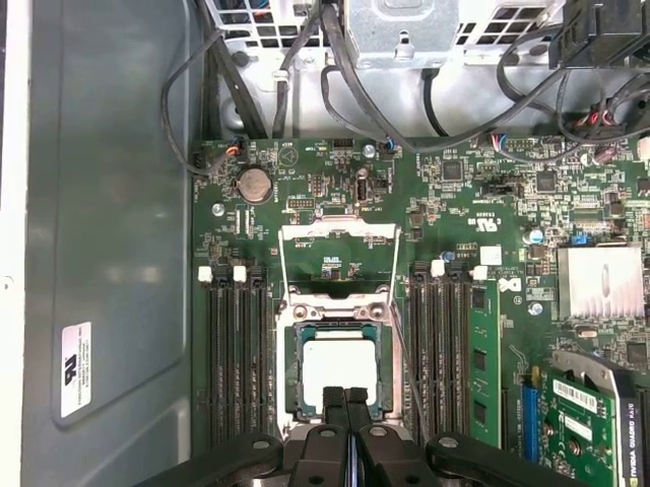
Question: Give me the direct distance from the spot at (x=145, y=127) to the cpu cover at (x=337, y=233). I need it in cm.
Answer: 12.1 centimeters

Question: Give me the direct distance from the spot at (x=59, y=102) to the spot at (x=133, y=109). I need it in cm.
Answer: 5.5 centimeters

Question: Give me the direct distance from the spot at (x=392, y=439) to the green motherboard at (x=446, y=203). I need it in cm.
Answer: 17.0 centimeters

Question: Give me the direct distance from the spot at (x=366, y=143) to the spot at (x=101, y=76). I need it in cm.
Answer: 15.0 centimeters

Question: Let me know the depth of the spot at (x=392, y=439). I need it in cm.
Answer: 11.1 centimeters

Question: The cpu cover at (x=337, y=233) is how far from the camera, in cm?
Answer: 24.9 centimeters

